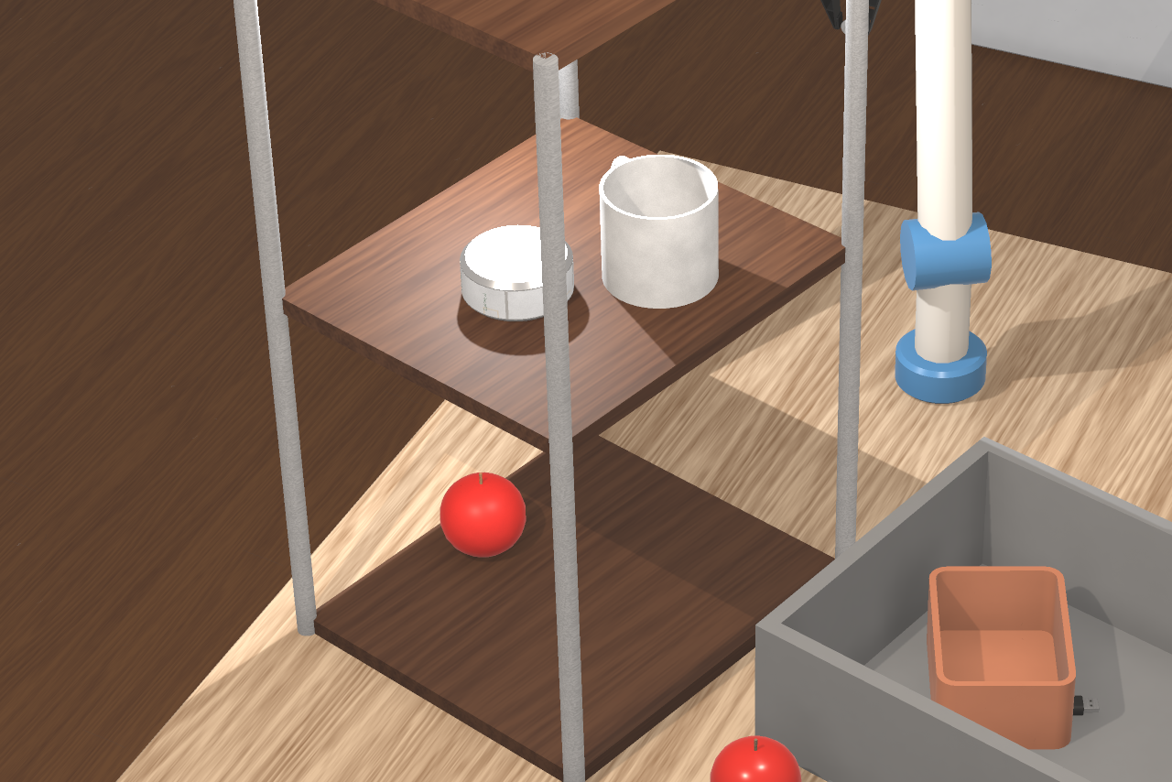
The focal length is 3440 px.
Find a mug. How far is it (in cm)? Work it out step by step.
Location: (659, 231)
Edge pixels: (657, 155), (660, 307)
Size in pixels = √((660 − 657)² + (307 − 155)²) = 152 px
True size ≈ 11.9 cm
Depth = focal length × true size ÷ size in pixels = 3440 × 11.9 ÷ 152 = 269.3 cm
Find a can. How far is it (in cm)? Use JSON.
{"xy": [507, 273], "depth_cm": 255.0}
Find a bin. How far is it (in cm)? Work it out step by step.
Location: (1003, 651)
Edge pixels: (927, 657), (1073, 657)
Size in pixels = 1073 − 927 = 146 px
True size ≈ 11.2 cm
Depth = focal length × true size ÷ size in pixels = 3440 × 11.2 ÷ 146 = 263.9 cm
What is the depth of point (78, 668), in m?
3.73
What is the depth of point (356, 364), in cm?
416.9
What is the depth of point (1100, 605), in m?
2.77
